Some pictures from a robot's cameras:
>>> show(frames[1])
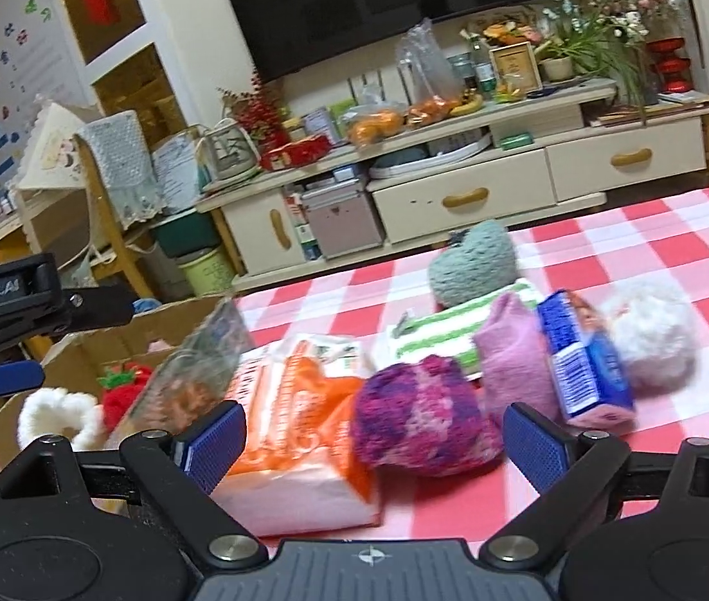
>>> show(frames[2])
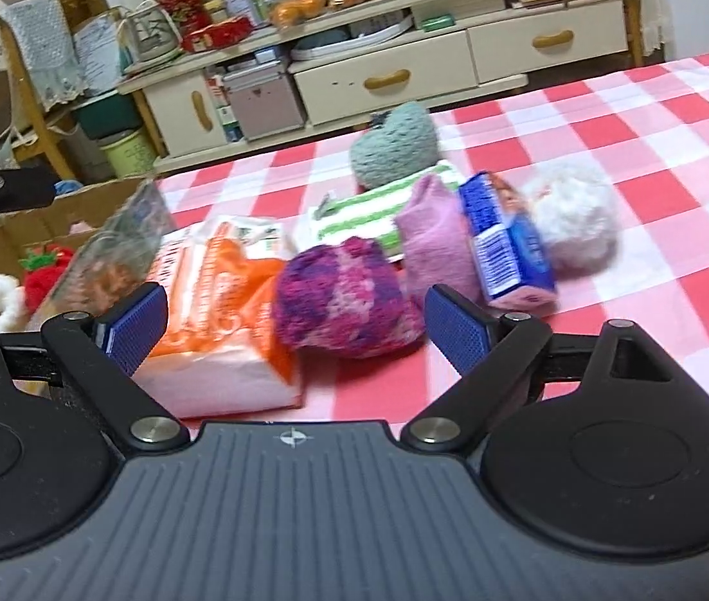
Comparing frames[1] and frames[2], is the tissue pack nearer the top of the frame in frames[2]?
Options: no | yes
yes
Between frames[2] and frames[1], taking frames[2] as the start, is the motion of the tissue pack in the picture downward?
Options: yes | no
yes
